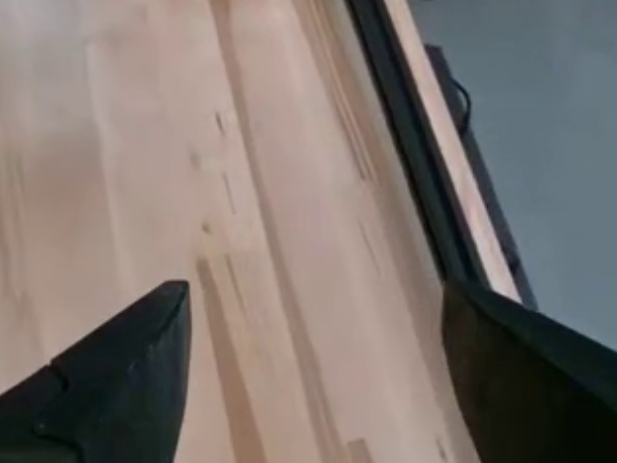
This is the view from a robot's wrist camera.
Along the camera's viewing axis, the spot at pixel (54, 86) is 398 mm out.
Looking at the spot at pixel (505, 351) and the spot at pixel (469, 40), the camera sits closer to the spot at pixel (505, 351).
In camera coordinates, the spot at pixel (325, 119) has a depth of 422 mm.
The range from the camera to the spot at pixel (275, 436) is 352 mm.
Relative to the camera, the spot at pixel (528, 266) sits at a depth of 1387 mm.
